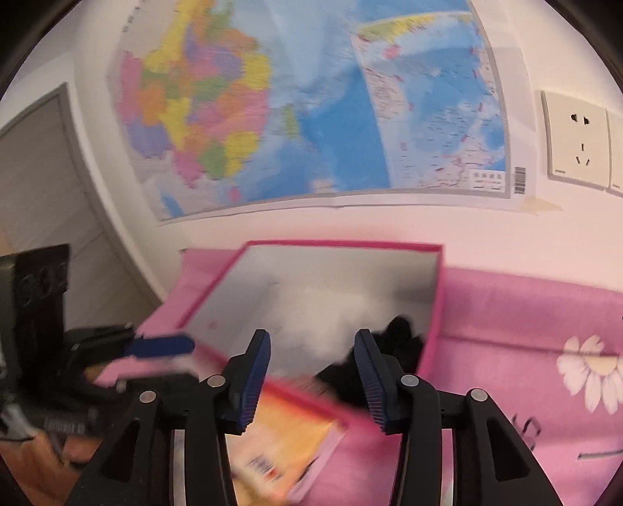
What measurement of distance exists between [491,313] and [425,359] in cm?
14.5

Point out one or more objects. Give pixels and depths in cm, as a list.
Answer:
- scrunchie (393, 343): 20.4 cm

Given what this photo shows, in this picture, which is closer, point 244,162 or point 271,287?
point 244,162

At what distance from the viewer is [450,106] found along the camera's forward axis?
15.1 cm

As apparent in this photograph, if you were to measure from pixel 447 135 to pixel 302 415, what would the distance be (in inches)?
11.30

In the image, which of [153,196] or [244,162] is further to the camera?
[153,196]

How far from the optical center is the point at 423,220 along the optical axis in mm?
248

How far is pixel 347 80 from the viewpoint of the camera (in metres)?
0.182

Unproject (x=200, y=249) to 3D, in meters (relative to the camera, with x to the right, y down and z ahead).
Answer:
(-0.293, -0.064, 0.574)

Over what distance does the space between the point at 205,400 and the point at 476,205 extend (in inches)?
10.58

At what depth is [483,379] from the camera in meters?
0.184

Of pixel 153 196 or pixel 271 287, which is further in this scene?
pixel 153 196

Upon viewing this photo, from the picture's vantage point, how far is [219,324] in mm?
326

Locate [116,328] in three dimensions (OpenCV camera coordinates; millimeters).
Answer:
(-174, 48, 156)

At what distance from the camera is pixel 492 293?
21.9cm

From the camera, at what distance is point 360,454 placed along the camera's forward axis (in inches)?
6.99

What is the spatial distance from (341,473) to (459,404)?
6.94 inches

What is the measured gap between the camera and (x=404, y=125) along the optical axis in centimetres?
18.9
